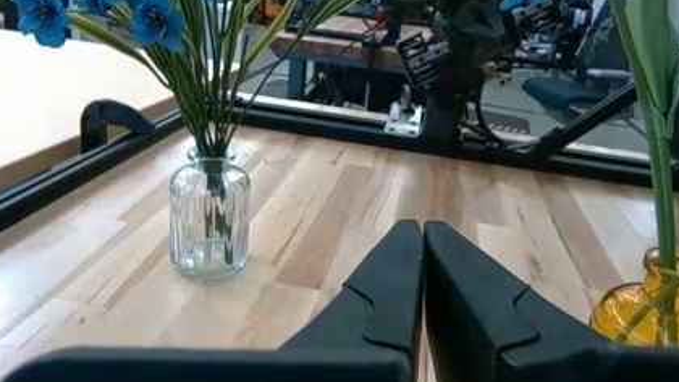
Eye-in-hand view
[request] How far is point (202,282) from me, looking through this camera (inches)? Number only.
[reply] 16.6
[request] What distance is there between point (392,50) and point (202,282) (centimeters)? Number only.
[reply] 143.7
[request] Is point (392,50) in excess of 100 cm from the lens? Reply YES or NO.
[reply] YES
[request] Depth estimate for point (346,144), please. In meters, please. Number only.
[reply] 0.762
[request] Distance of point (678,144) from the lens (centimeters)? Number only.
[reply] 70.5
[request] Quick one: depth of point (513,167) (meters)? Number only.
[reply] 0.736
